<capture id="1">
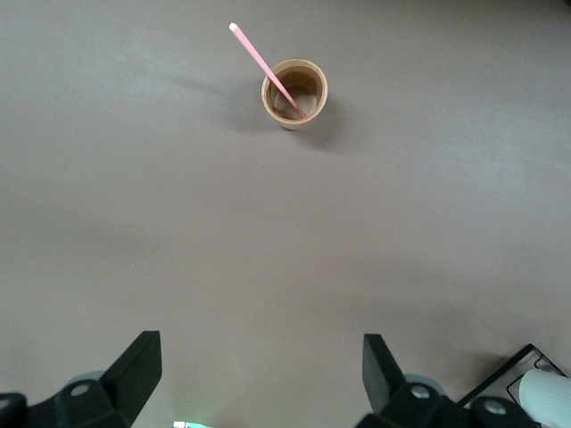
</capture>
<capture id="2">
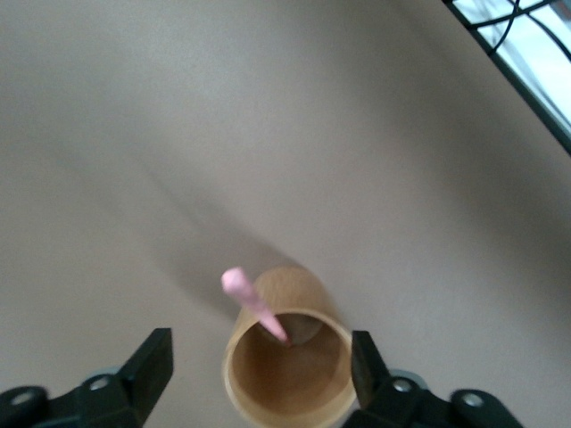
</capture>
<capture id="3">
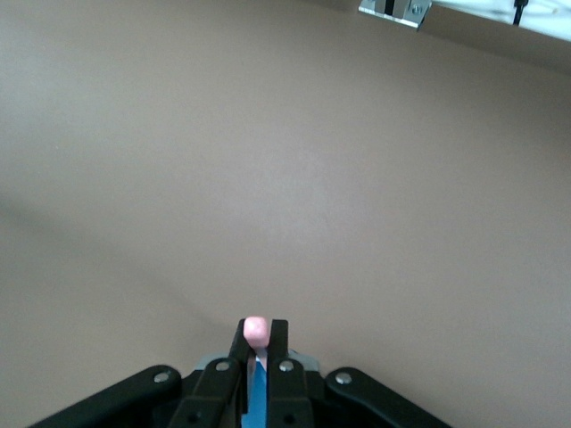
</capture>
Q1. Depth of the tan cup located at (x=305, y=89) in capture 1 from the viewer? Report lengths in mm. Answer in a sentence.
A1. The image puts the tan cup located at (x=305, y=89) in capture 1 at a depth of 535 mm.

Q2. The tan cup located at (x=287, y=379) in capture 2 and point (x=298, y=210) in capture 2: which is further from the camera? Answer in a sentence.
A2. Between the tan cup located at (x=287, y=379) in capture 2 and point (x=298, y=210) in capture 2, the more distant from the lens is point (x=298, y=210) in capture 2.

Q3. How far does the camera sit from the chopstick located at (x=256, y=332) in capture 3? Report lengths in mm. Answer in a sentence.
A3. Along the camera's viewing axis, the chopstick located at (x=256, y=332) in capture 3 is 140 mm out.

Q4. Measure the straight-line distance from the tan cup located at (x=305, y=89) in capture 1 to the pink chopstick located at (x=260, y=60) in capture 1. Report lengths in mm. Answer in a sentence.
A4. The straight-line distance between the tan cup located at (x=305, y=89) in capture 1 and the pink chopstick located at (x=260, y=60) in capture 1 is 158 mm.

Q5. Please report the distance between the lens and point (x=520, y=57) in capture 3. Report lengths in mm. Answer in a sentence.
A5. Point (x=520, y=57) in capture 3 has a depth from the camera of 401 mm.

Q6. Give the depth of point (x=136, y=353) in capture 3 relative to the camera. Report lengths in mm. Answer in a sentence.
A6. The range from the camera to point (x=136, y=353) in capture 3 is 428 mm.

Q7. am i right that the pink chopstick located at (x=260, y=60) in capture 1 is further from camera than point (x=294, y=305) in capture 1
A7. no

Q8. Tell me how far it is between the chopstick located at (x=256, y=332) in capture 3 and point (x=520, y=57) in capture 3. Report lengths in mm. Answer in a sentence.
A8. Between the chopstick located at (x=256, y=332) in capture 3 and point (x=520, y=57) in capture 3, the distance is 451 mm.

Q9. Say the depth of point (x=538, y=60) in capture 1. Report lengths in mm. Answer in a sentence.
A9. The scene depth at point (x=538, y=60) in capture 1 is 532 mm.

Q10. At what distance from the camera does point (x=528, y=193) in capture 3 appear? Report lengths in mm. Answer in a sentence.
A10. From where the picture was taken, point (x=528, y=193) in capture 3 is about 379 mm away.

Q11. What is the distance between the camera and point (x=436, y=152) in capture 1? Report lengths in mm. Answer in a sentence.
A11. The distance between the lens and point (x=436, y=152) in capture 1 is 560 mm.

